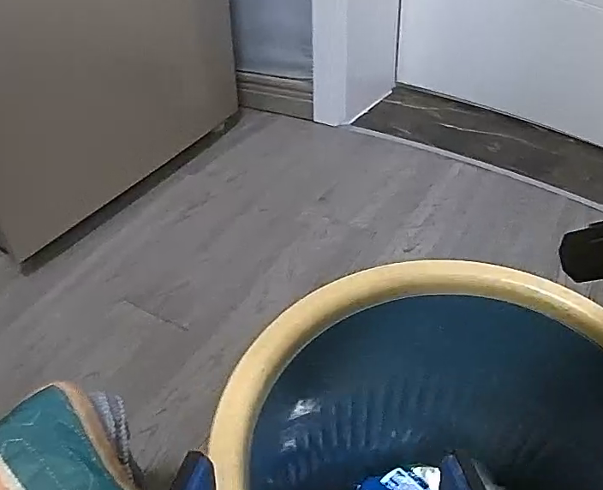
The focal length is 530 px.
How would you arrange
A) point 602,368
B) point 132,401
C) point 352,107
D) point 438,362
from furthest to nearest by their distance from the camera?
1. point 352,107
2. point 132,401
3. point 438,362
4. point 602,368

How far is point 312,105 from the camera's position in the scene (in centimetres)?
107.8

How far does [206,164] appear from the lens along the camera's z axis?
96.1 centimetres

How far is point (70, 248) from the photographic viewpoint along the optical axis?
0.789 metres

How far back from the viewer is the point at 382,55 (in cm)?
112.9

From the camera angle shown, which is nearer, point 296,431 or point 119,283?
point 296,431

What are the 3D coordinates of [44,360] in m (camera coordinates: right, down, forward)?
(-0.334, 0.136, 0.611)

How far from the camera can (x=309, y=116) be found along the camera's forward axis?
1096 mm

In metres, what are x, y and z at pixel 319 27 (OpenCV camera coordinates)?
(0.029, -0.427, 0.970)

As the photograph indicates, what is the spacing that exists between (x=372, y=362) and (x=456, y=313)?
6.2 cm

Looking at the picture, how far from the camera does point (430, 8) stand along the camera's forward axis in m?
1.085

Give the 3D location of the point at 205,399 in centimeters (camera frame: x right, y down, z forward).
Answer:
(-10.7, 16.8, 56.0)

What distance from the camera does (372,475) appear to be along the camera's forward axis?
16.09 inches

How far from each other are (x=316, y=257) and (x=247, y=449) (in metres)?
0.522

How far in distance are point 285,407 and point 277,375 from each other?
0.99 inches

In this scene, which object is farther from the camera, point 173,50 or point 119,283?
point 173,50

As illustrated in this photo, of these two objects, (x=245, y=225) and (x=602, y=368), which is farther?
(x=245, y=225)

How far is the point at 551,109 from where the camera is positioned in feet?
3.466

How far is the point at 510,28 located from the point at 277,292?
2.572 feet

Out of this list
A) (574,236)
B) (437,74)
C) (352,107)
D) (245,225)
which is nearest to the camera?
(574,236)

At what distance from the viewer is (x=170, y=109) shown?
0.900 meters

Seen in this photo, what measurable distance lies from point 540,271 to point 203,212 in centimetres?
52.6

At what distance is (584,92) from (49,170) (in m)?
1.028
